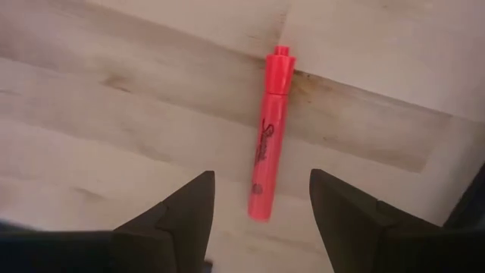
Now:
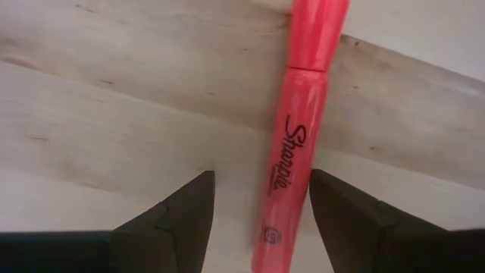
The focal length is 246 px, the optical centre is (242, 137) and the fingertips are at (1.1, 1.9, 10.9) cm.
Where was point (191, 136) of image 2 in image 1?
[207, 127]
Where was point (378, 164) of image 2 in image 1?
[328, 149]
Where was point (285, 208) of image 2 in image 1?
[264, 171]
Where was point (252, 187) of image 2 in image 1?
[244, 159]
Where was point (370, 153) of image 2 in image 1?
[323, 141]
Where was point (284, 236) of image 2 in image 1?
[265, 189]
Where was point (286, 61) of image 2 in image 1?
[264, 87]
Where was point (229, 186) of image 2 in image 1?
[230, 158]
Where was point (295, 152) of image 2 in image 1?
[268, 139]
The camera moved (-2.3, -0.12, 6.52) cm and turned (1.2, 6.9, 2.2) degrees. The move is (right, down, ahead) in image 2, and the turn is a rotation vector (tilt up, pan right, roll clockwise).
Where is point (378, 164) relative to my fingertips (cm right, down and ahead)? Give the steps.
Same point in image 1: (328, 149)
Lens distortion: small
With the camera's turn undone = (328, 149) rotated by (-1.2, -6.9, -2.2) degrees = (297, 151)
Shift in x = 297 - 378 = -81 px
Pixels from centre = 297 - 242 = 55 px
Depth = (focal length * move right - pixels from centre * move ahead) / shift = (246 * (-2.3) - 55 * 6.52) / (-81) = (-565.8 - 358.6) / (-81) = -924.4 / (-81) = 11.4 cm
Right of the camera = (x - centre x) * depth / focal length = (378 - 242) * 11.4 / 246 = 6.3 cm
Down from the camera = (y - centre y) * depth / focal length = (164 - 137) * 11.4 / 246 = 1.3 cm
From the fingertips = (right, down, depth) - fingertips = (6.3, 1.3, 11.4) - (1.1, 1.9, 10.9) = (5.2, -0.6, 0.5) cm
Would closing now pinch that exact spot? no
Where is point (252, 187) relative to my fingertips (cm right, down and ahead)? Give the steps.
Same point in image 1: (244, 159)
Lens distortion: small
With the camera's turn undone = (244, 159) rotated by (-1.2, -6.9, -2.2) degrees = (215, 165)
Shift in x = 215 - 252 = -37 px
Pixels from centre = 215 - 242 = -27 px
Depth = (focal length * move right - pixels from centre * move ahead) / shift = (246 * (-2.3) - (-27) * 6.52) / (-37) = (-565.8 - (-176.04)) / (-37) = -389.76 / (-37) = 10.5 cm
Right of the camera = (x - centre x) * depth / focal length = (252 - 242) * 10.5 / 246 = 0.4 cm
Down from the camera = (y - centre y) * depth / focal length = (187 - 137) * 10.5 / 246 = 2.1 cm
From the fingertips = (right, down, depth) - fingertips = (0.4, 2.1, 10.5) - (1.1, 1.9, 10.9) = (-0.7, 0.2, -0.4) cm
Would closing now pinch that exact spot? yes
